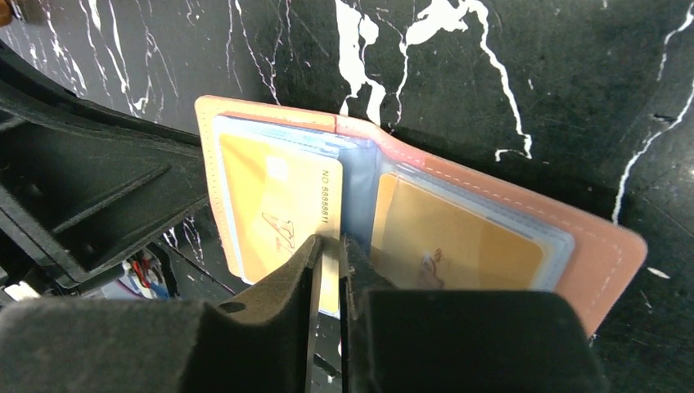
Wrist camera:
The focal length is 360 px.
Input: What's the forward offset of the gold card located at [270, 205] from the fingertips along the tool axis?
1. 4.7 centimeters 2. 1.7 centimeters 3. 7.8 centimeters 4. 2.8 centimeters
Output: 2. 1.7 centimeters
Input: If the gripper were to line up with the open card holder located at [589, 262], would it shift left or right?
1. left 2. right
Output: 2. right
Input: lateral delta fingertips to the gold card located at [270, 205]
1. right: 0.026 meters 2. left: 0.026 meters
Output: 2. left: 0.026 meters
